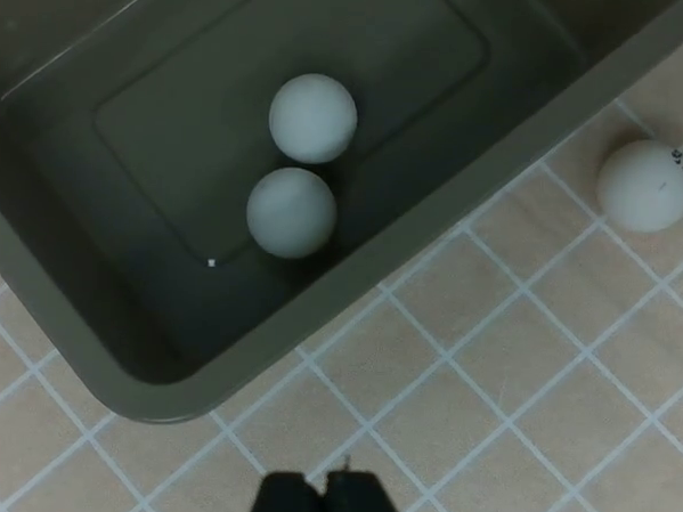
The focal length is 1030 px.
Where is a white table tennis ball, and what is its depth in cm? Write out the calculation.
Location: (310, 113)
Endpoints: (312, 74), (312, 163)
Span in pixels = 163 - 74 = 89 px
Physical span ≈ 3.8 cm
Distance = focal length · physical span / span in pixels = 1030 · 3.8 / 89 = 44.0 cm
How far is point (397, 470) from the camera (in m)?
0.447
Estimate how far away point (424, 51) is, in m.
0.490
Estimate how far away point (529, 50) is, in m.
0.488
